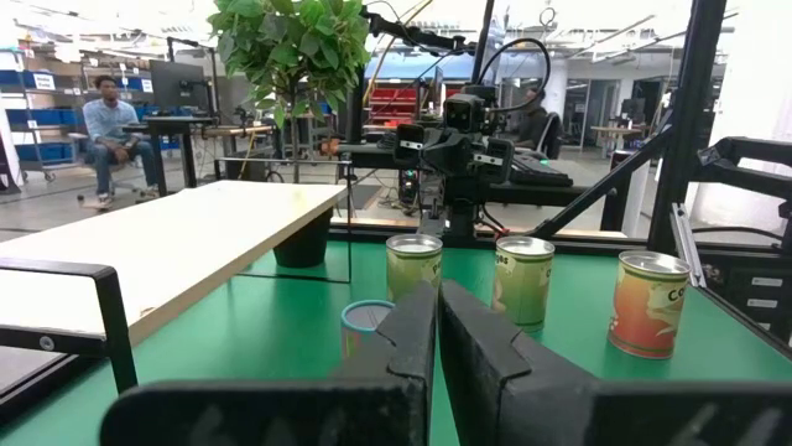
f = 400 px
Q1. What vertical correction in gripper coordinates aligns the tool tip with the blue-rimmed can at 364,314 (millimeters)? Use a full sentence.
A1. The up/down move of the end effector in its own frame that lines it up with the blue-rimmed can at 364,314 is 155 millimeters down.

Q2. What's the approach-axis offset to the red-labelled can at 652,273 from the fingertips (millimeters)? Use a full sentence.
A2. Along where the gripper points, the separation between its tips and the red-labelled can at 652,273 is 265 millimeters.

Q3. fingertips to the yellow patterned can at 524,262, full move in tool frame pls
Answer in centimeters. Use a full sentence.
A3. The hand-frame displacement from the fingertips to the yellow patterned can at 524,262 is 12.9 centimeters to the right, 13.7 centimeters down and 31.6 centimeters forward.

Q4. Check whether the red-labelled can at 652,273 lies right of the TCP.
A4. Yes.

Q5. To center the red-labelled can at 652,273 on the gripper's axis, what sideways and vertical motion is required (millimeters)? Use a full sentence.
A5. Aligning the claw with the red-labelled can at 652,273 in the tool frame takes 244 millimeters to the right and 125 millimeters down.

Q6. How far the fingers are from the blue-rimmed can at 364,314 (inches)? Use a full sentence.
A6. The Euclidean distance from the gripper fingertips to the blue-rimmed can at 364,314 is 11.3 inches.

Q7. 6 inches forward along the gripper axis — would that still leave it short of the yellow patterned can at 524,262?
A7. Yes.

